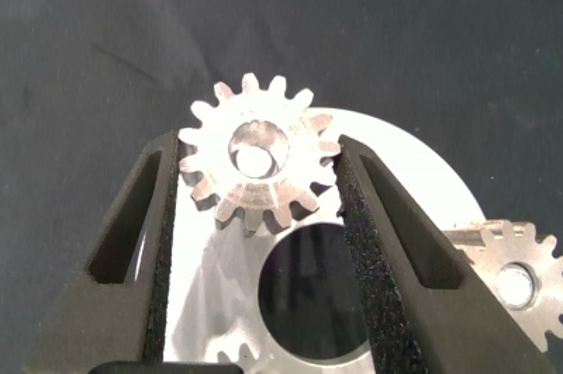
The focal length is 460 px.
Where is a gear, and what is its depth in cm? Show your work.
Pixel: (261, 155)
Edge pixels: (190, 155), (339, 148)
Apparent size = sqrt((339 - 190)^2 + (155 - 148)^2) = 149 px
Physical size ≈ 3.7 cm
Distance from the camera = focal length * physical size / apparent size = 460 * 3.7 / 149 = 11.4 cm
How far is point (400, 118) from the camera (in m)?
0.19
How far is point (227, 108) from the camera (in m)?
0.11
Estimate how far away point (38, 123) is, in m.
0.18
